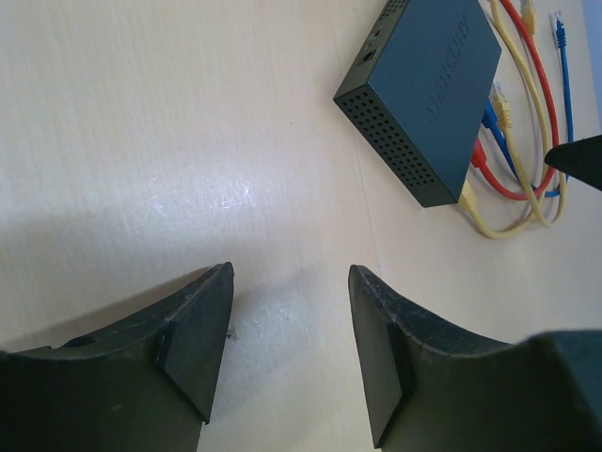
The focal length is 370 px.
If I'm looking through this camera, how far away is the spot at (x=360, y=316) (cm)? No need to be exact. Don't use digits.
Twelve centimetres
Nearer to camera: the spot at (x=105, y=430), or the spot at (x=32, y=22)?
The spot at (x=105, y=430)
camera to the spot at (x=327, y=349) longer than camera to the spot at (x=37, y=115)?
Yes
How far is the spot at (x=275, y=30) from where the picture was taken (cm)? No need to be exact. Don't use digits.
Eighteen centimetres
Estimate how far from the lens the spot at (x=246, y=306) is. [cm] No need to be exact. Don't use digits.
Sixteen centimetres
